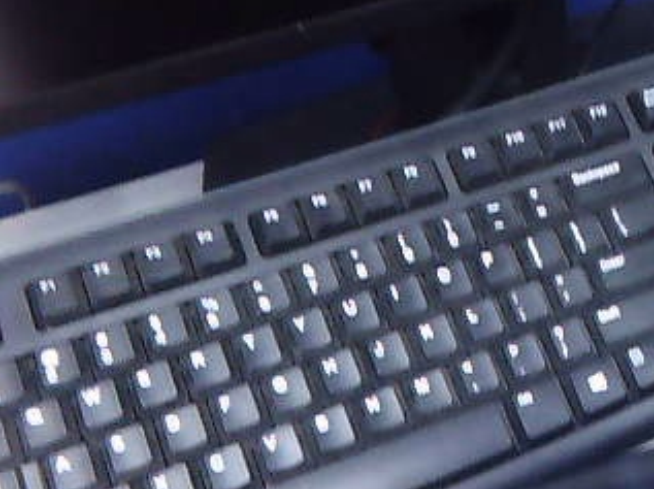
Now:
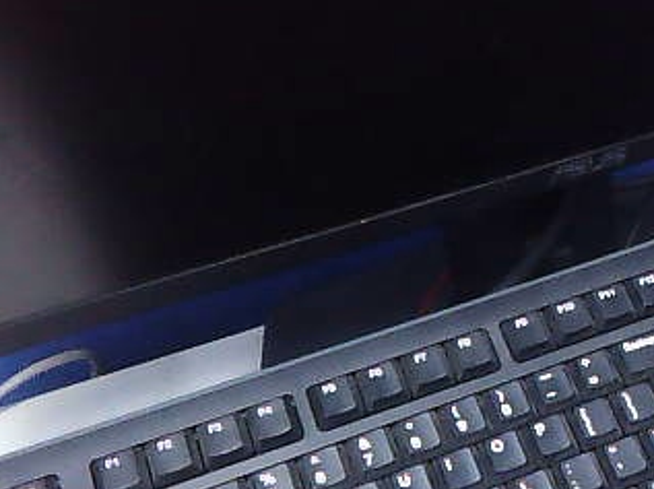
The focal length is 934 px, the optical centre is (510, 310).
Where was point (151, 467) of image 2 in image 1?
[88, 290]
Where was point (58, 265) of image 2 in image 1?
out of view
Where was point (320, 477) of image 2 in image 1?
[264, 303]
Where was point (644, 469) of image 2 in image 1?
[591, 299]
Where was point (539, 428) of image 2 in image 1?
[486, 258]
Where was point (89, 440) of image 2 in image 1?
[23, 263]
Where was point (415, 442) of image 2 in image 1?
[361, 270]
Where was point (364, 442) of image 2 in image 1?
[308, 269]
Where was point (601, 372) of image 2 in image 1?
[549, 203]
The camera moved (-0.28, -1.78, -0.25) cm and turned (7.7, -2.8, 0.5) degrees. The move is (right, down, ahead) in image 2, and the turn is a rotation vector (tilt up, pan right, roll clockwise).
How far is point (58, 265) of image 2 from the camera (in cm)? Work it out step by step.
In image 1: out of view, so can't triangulate
Depth by eye ≈ 28.4 cm
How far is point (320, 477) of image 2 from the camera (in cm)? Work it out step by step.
In image 1: (264, 303)
Lens distortion: small
Without the rotation = (264, 303) rotated by (-7.7, 2.8, -0.5) degrees = (311, 430)
Parallax in y = 430 - 477 = -47 px
Pixels from centre = 430 - 310 = 120 px
Depth = (focal length × move down - pixels from centre × move ahead) / parallax = (934 × (-1.78) - 120 × (-0.25)) / (-47) = (-1662.52 - (-30)) / (-47) = -1632.52 / (-47) = 34.7 cm
